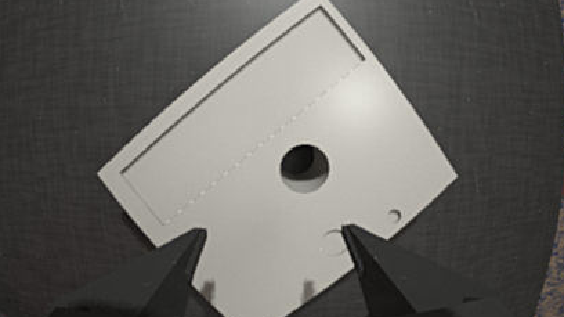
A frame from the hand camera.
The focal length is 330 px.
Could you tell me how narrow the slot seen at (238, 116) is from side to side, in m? 0.043
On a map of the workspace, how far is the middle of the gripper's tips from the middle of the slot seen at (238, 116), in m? 0.049
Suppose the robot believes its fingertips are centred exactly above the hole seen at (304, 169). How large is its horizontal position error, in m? 0.024
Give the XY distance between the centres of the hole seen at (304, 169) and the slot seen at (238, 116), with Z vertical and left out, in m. 0.050
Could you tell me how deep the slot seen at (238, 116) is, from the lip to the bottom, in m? 0.004
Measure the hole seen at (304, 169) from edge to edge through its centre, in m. 0.030
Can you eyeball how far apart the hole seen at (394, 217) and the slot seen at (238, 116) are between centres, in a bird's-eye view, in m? 0.116
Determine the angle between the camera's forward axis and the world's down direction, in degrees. 8
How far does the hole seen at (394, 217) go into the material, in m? 0.004
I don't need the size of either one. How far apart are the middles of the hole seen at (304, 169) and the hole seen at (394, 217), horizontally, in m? 0.067
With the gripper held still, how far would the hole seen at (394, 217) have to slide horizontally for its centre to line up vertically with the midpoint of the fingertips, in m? 0.080
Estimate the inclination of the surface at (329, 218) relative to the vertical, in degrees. 90
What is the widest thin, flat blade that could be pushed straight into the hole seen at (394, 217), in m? 0.010
